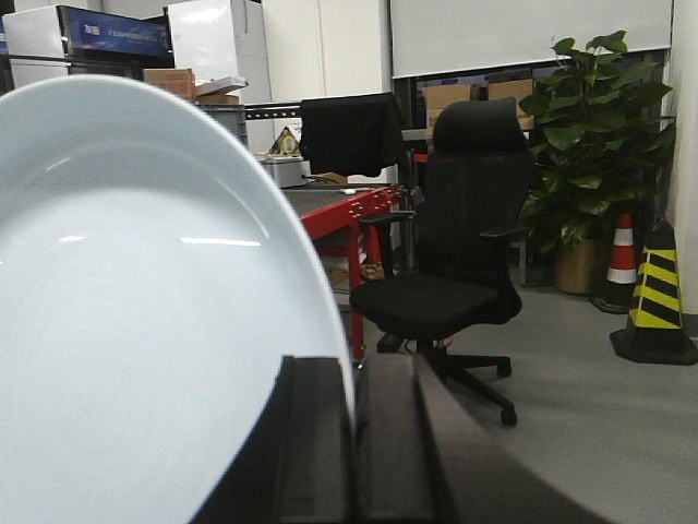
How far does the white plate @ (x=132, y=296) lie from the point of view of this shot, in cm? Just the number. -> 17.4
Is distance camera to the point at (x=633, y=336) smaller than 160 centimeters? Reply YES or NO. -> NO
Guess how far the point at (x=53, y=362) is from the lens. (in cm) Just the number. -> 17.6
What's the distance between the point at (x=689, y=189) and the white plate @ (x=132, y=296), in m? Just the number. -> 2.759
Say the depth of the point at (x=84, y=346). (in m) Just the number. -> 0.175
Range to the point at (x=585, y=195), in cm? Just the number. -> 281.4
